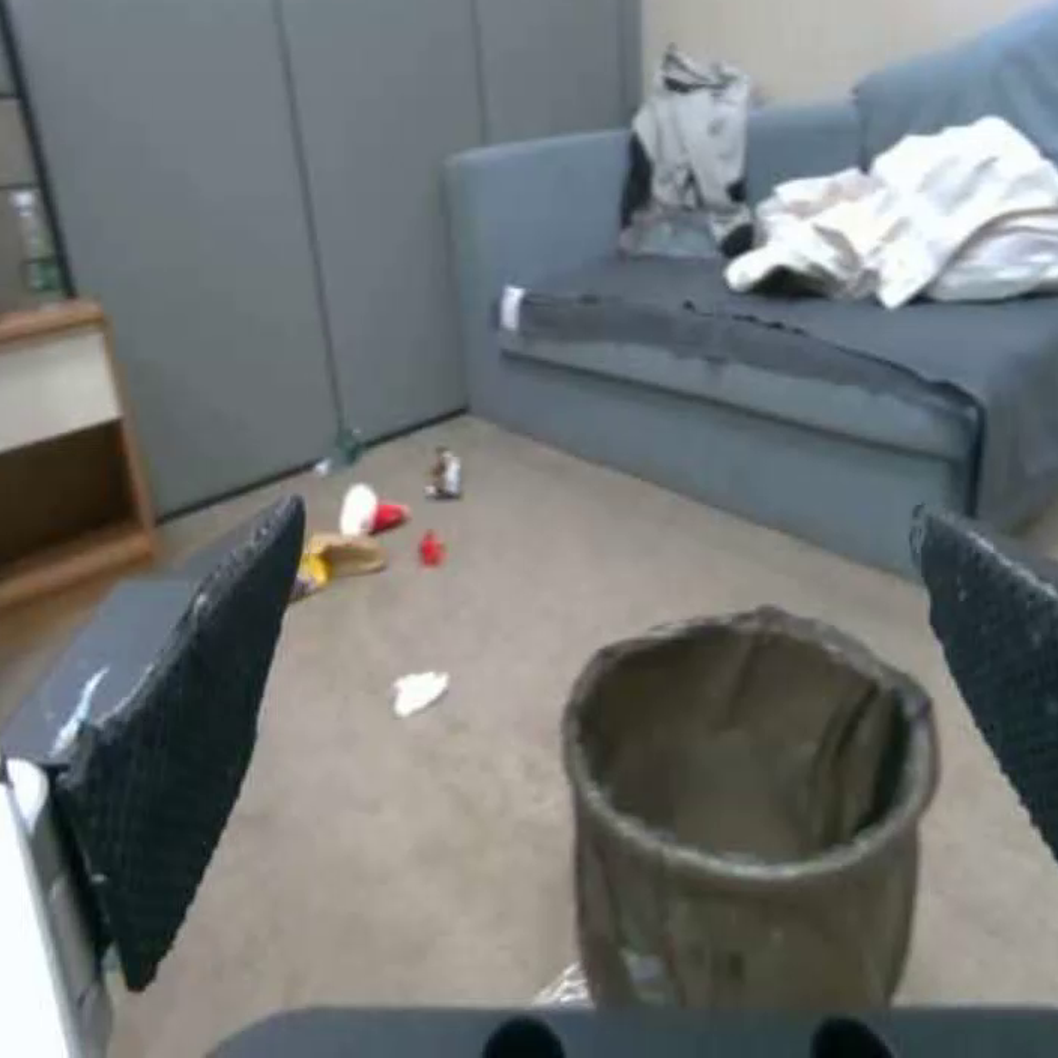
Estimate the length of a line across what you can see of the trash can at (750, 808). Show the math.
Actual size: about 21.1 cm
Endpoints: (573, 802), (923, 814)
Size in the image = sqrt((923 - 573)^2 + (814 - 802)^2) = 350 px
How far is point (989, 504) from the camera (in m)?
1.064
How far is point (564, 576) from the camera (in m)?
1.333
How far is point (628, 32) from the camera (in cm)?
222.5
